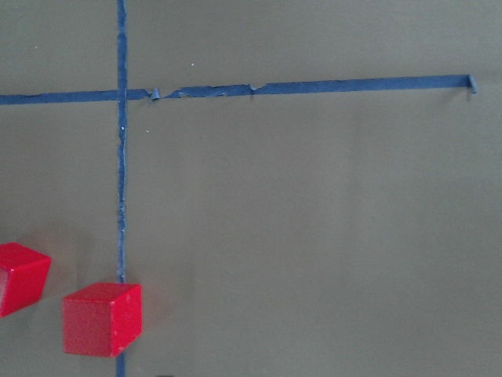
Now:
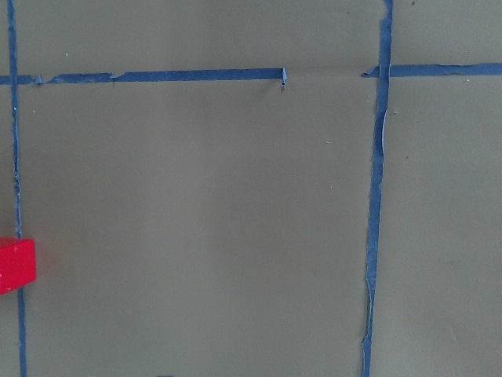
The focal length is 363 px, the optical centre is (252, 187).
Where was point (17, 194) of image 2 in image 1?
[122, 230]
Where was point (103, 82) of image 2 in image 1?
[239, 96]
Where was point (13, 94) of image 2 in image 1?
[121, 112]
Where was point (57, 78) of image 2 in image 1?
[179, 91]
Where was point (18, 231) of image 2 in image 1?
[121, 274]
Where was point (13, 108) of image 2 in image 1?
[121, 128]
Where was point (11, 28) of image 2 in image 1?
[121, 35]
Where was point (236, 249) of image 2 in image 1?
[411, 293]
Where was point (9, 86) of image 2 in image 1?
[117, 101]
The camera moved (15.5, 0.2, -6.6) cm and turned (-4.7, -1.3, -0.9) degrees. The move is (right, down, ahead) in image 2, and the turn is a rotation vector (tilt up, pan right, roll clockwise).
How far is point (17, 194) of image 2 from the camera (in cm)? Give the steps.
Match in image 1: (122, 230)
Lens distortion: small
With the camera's turn undone = (122, 230) rotated by (4.7, 1.3, 0.9) degrees = (132, 198)
Shift in x = 132 − 17 = 115 px
Pixels from centre = 132 − 252 = -120 px
Depth = (focal length × move right − pixels from centre × move ahead) / shift = (363 × 15.5 − (-120) × (-6.6)) / 115 = (5626.5 − 792) / 115 = 4834.5 / 115 = 42.0 cm
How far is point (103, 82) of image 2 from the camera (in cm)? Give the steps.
Match in image 1: (239, 96)
Lens distortion: small
With the camera's turn undone = (239, 96) rotated by (4.7, 1.3, 0.9) degrees = (249, 64)
Shift in x = 249 − 103 = 146 px
Pixels from centre = 249 − 252 = -3 px
Depth = (focal length × move right − pixels from centre × move ahead) / shift = (363 × 15.5 − (-3) × (-6.6)) / 146 = (5626.5 − 19.8) / 146 = 5606.7 / 146 = 38.4 cm
